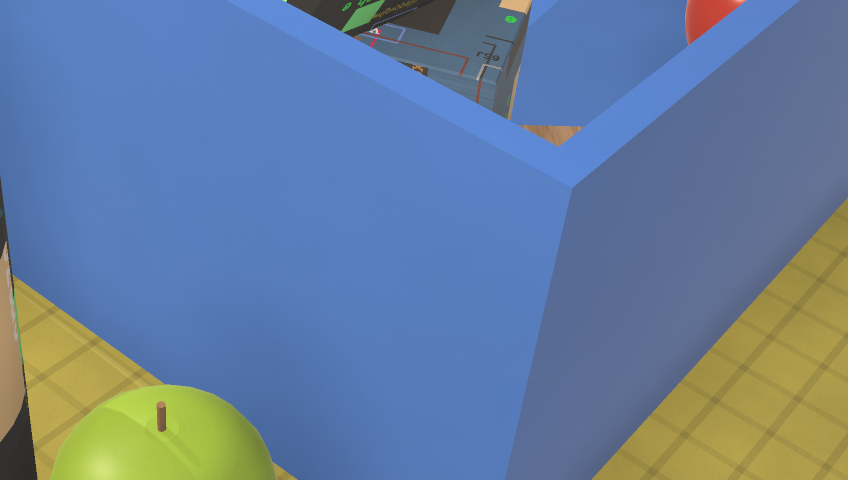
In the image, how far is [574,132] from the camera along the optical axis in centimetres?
55.1

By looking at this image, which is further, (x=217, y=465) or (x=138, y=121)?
(x=138, y=121)

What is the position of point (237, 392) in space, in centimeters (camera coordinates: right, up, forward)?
(-6.2, -5.1, 45.2)

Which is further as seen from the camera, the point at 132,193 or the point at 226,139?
the point at 132,193

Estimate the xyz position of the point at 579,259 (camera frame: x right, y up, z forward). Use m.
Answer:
(0.039, -0.005, 0.343)

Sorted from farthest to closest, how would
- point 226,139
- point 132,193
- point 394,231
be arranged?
1. point 132,193
2. point 226,139
3. point 394,231

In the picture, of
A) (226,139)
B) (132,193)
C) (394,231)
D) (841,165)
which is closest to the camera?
(394,231)

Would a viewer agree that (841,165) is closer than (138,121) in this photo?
No

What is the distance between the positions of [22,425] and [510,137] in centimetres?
18.0

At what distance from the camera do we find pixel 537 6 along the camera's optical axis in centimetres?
69.8

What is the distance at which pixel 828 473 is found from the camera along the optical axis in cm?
48.2

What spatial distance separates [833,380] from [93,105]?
294mm

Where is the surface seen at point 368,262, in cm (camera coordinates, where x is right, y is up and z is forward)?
(-1.5, -0.6, 37.4)

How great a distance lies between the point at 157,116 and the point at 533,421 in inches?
5.64

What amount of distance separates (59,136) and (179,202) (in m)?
0.056

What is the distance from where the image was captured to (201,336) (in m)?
0.449

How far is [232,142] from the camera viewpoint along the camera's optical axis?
1.269 ft

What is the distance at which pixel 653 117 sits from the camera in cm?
33.9

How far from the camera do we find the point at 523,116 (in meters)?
0.623

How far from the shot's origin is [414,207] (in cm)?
35.1

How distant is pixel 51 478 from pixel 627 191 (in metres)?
0.185

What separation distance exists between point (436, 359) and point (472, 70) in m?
0.161

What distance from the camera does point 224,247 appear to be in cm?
41.5
